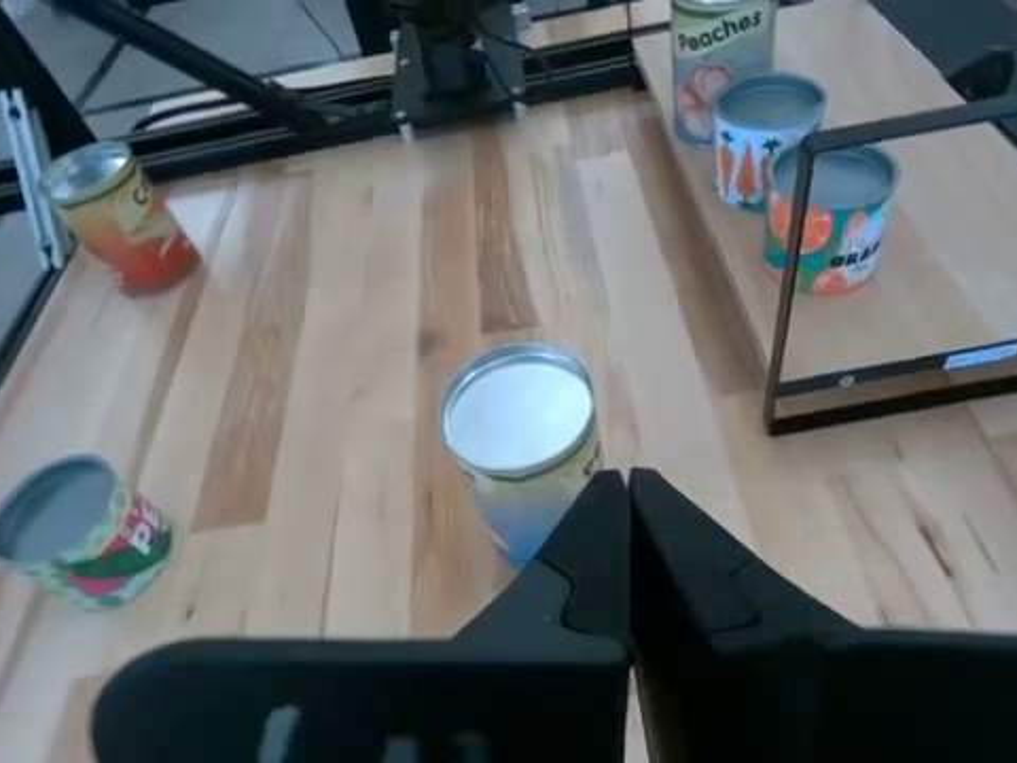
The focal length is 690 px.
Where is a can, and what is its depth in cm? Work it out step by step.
Pixel: (79, 530)
Opposite edges: (19, 484), (141, 591)
Apparent size = √((141 - 19)² + (591 - 484)²) = 162 px
Physical size ≈ 8.5 cm
Distance from the camera = focal length × physical size / apparent size = 690 × 8.5 / 162 = 36.2 cm
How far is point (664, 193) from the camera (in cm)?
52.9
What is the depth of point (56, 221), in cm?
60.1
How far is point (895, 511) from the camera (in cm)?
33.8
